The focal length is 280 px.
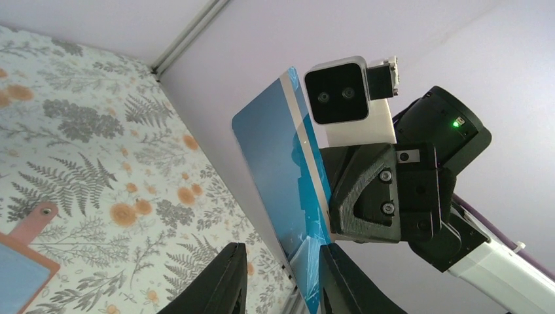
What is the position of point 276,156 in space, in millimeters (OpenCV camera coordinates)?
(-1, 0, 94)

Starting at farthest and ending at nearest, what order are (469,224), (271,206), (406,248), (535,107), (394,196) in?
(406,248) → (535,107) → (469,224) → (394,196) → (271,206)

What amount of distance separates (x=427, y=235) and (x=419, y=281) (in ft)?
1.914

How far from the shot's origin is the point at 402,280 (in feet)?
2.210

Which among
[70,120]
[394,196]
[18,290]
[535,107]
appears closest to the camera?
[394,196]

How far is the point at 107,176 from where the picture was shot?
45.8 centimetres

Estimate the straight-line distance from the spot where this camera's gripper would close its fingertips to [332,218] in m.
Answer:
0.046

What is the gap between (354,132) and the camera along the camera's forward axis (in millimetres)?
214

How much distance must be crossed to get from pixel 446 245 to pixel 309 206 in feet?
0.719

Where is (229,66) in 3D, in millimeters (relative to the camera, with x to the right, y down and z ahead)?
(-131, -237, 748)

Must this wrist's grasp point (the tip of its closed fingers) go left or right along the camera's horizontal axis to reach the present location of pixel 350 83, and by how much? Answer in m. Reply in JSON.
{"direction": "right", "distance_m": 0.048}

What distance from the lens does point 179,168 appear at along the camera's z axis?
61.1 centimetres

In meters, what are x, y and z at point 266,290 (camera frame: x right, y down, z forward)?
(-0.025, 0.282, 0.595)

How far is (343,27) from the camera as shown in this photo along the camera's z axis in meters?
0.646

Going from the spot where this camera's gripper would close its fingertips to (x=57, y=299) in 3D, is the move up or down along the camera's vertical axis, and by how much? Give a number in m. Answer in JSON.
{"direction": "down", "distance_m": 0.126}

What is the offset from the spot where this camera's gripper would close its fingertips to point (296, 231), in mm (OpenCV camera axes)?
(4, -7, 7)

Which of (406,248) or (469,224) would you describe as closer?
(469,224)

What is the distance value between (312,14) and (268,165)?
67.2 cm

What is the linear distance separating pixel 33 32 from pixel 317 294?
680mm

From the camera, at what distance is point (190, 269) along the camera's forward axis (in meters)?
0.476

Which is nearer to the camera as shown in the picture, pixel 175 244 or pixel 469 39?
pixel 175 244

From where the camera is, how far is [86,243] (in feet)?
1.218

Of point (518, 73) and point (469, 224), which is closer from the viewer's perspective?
point (469, 224)

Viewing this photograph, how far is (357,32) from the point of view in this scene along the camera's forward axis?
25.13 inches

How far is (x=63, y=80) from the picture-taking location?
1.648 ft

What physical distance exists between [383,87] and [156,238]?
42.0 centimetres

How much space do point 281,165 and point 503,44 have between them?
671mm
